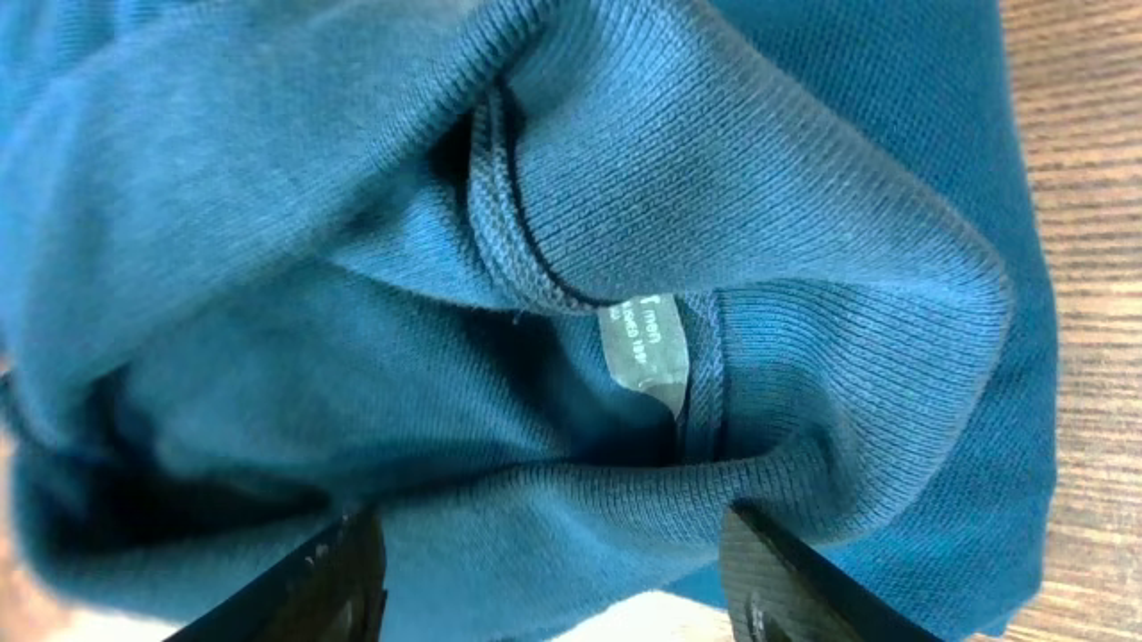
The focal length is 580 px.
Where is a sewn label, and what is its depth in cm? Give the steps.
Pixel: (646, 339)
Edges: (607, 365), (688, 351)
Size in pixels = sqrt((688 - 607)^2 + (365 - 351)^2) = 82 px
Real size ≈ 1.7 cm
Depth = focal length * real size / size in pixels = 580 * 1.7 / 82 = 12.0 cm
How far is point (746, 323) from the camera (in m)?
0.105
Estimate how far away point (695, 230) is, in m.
0.085
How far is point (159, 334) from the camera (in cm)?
12.9
